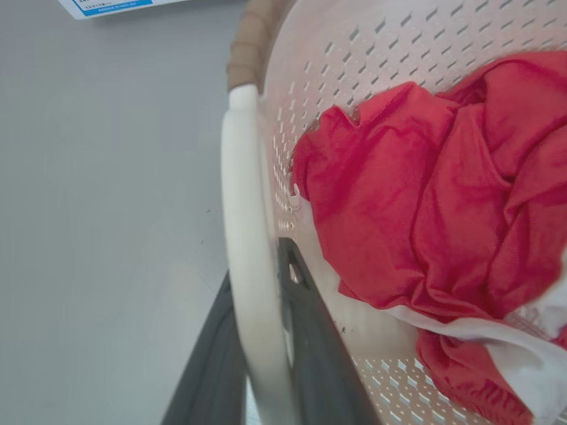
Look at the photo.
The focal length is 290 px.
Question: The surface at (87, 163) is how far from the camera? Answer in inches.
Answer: 9.1

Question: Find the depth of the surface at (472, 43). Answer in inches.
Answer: 6.3

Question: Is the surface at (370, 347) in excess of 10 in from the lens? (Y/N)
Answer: N

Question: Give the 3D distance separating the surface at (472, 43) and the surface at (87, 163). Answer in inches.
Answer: 11.3

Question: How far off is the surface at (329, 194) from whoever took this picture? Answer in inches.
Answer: 8.3

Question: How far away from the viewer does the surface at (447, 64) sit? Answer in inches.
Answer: 6.9

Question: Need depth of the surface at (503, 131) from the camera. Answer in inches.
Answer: 6.7

